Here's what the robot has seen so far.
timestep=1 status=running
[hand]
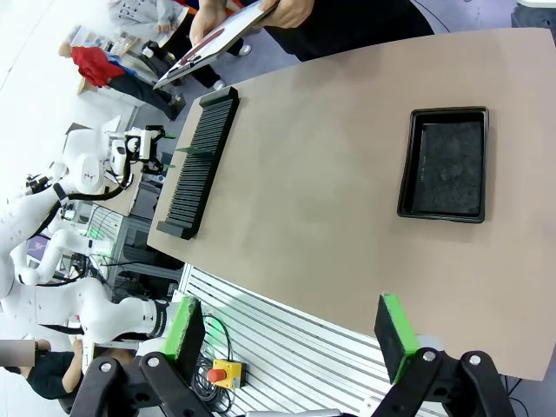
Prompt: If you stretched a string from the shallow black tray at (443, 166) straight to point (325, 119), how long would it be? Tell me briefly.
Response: Around 29.8 cm.

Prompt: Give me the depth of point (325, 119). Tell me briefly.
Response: 65.7 cm from the camera.

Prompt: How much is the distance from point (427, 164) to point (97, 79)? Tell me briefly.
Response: roughly 336.2 cm

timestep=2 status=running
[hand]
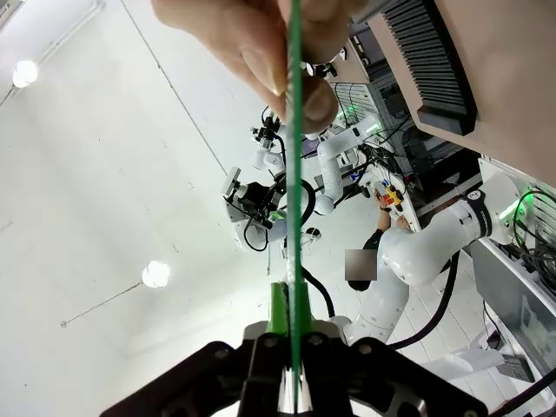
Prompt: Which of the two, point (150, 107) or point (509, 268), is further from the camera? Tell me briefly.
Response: Point (150, 107) is farther.

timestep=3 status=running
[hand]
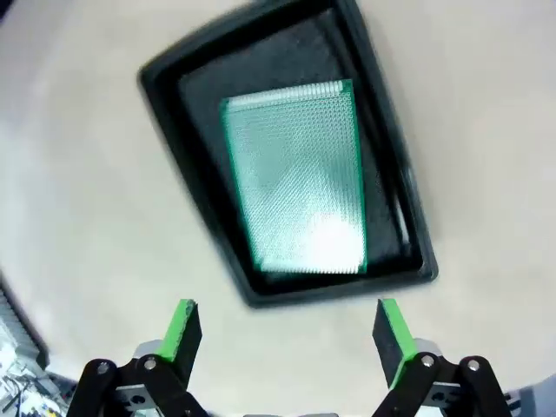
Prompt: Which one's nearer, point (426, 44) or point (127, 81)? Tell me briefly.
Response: That's point (426, 44).

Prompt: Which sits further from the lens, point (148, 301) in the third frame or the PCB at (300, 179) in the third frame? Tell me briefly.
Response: Point (148, 301) in the third frame is the farther one.

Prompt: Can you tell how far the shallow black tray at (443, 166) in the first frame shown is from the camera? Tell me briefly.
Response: About 44.3 cm.

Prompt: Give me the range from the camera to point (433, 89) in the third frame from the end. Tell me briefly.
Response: Maybe 49.2 cm.

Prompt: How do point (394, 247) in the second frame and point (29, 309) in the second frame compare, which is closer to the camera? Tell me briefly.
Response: Going with point (394, 247) in the second frame.

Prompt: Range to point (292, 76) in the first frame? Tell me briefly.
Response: Close to 78.4 cm.

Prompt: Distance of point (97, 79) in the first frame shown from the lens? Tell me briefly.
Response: The camera is 267.9 cm from point (97, 79) in the first frame shown.

